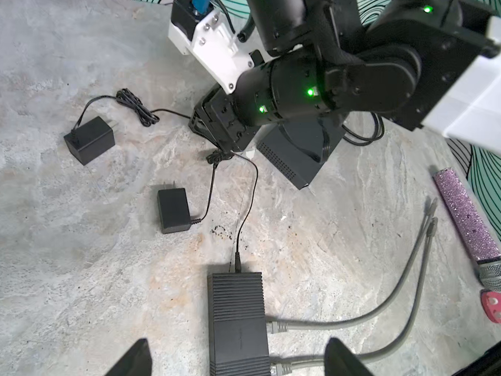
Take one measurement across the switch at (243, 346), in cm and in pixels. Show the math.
Real size ≈ 6.9 cm
Edge pixels: (209, 348), (268, 345)
Size in pixels = √((268 − 209)² + (348 − 345)²) = 59 px
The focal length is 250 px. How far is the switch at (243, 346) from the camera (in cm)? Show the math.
Depth = focal length × real size / size in pixels = 250 × 6.9 / 59 = 29.2 cm
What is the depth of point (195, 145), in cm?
38.8
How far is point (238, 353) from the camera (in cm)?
28.0
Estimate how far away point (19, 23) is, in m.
0.36
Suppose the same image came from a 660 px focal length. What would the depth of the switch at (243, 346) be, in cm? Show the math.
Depth = focal length × real size / size in pixels = 660 × 6.9 / 59 = 77.2 cm
